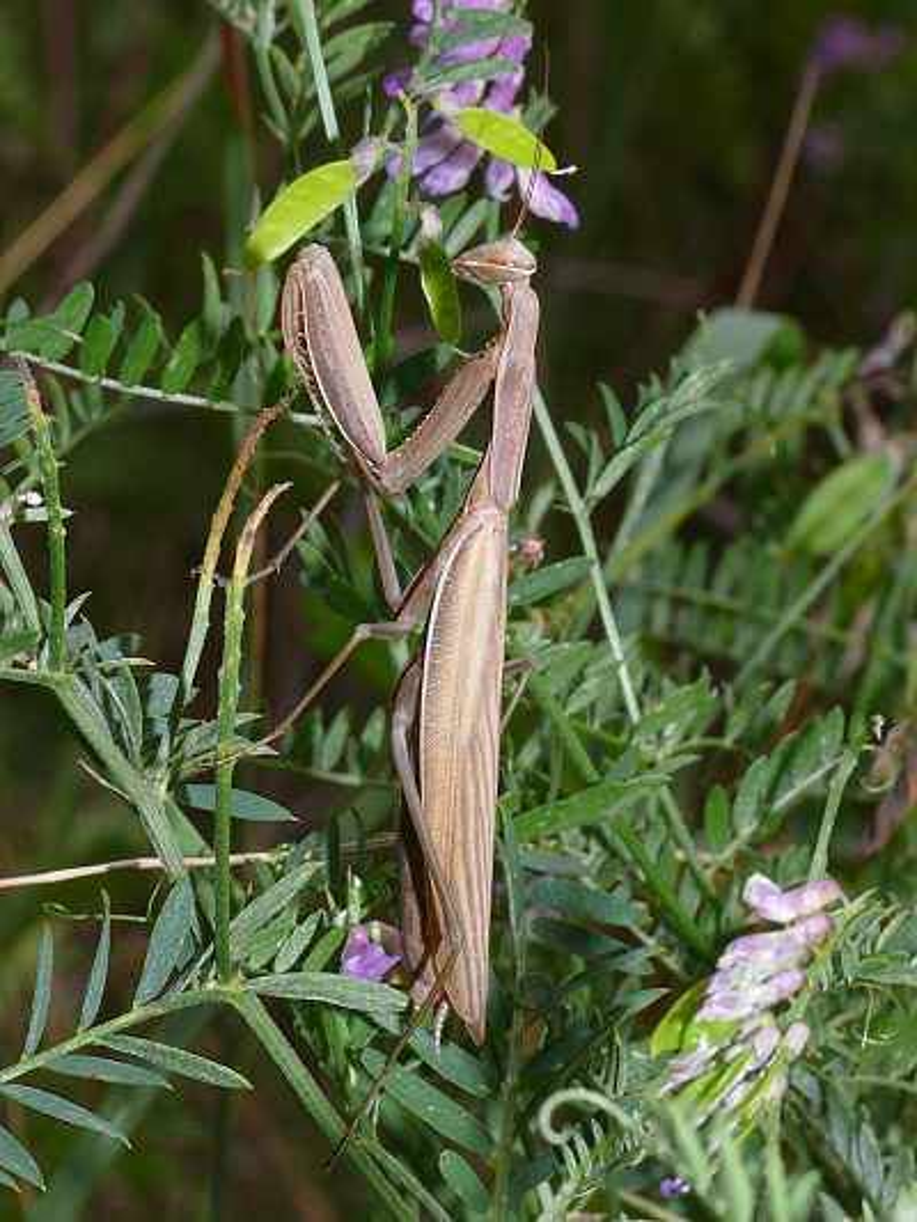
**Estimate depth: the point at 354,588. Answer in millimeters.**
277 millimeters

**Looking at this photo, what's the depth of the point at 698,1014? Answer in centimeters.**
24.9 centimeters

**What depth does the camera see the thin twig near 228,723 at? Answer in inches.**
9.1 inches

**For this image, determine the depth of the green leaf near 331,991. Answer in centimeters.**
23.7 centimeters

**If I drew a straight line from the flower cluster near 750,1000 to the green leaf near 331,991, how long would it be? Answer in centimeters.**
3.7 centimeters

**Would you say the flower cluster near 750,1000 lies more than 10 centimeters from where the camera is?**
yes

